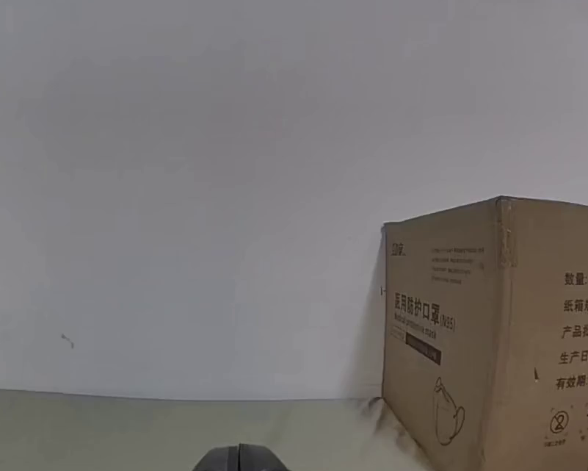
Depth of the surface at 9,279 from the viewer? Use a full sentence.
The range from the camera to the surface at 9,279 is 107.0 cm.
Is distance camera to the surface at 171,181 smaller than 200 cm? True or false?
True.
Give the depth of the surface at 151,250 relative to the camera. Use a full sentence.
The distance from the camera to the surface at 151,250 is 112.1 cm.
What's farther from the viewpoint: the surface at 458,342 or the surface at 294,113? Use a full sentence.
Ranking the surface at 458,342 and the surface at 294,113 by depth, the farther comes out as the surface at 294,113.
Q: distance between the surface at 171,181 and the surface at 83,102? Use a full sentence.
A string stretched from the surface at 171,181 to the surface at 83,102 would measure 38.7 cm.
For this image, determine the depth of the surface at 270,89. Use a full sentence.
Seen from the camera, the surface at 270,89 lies at a depth of 118.0 cm.
